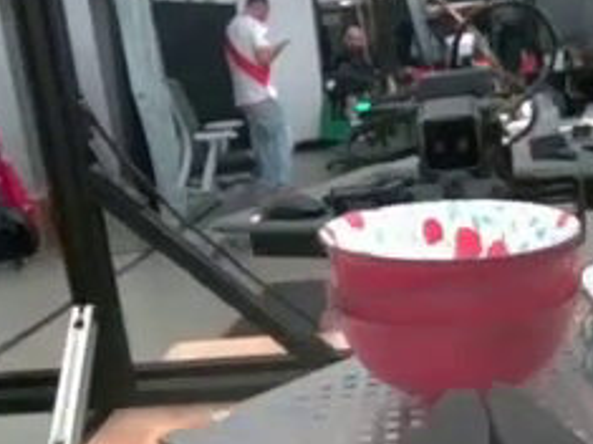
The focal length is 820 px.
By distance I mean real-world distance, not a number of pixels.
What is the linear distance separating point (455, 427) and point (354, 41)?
19.402ft

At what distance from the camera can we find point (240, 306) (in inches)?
30.20

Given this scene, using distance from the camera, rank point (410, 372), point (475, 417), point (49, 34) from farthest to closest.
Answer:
point (49, 34) → point (410, 372) → point (475, 417)

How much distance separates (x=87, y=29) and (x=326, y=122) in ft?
5.794

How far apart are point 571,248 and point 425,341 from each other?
0.073 metres

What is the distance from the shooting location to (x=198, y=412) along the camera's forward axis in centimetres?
77.3

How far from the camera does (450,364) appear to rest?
332mm

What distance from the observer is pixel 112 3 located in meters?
5.187

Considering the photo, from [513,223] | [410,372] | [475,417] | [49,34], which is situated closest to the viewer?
[475,417]

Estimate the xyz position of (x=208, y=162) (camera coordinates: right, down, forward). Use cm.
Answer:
(-48.0, -32.8, 480.8)

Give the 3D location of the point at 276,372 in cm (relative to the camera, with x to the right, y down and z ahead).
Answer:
(-1.7, 14.9, 80.9)

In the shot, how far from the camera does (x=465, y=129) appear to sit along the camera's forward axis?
0.589 metres

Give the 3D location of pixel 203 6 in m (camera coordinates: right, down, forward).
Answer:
(-0.592, -1.425, 5.695)

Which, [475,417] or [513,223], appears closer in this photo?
[475,417]

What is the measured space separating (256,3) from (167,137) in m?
1.504

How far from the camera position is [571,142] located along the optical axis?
1.215 meters

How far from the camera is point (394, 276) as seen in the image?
32.4 cm

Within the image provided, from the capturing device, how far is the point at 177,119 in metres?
4.938

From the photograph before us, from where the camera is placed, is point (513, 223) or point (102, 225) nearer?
point (513, 223)

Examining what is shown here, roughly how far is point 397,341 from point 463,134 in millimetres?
292

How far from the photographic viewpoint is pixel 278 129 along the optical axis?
5.444 metres

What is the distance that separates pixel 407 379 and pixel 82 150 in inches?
19.29

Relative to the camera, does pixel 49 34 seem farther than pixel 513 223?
Yes
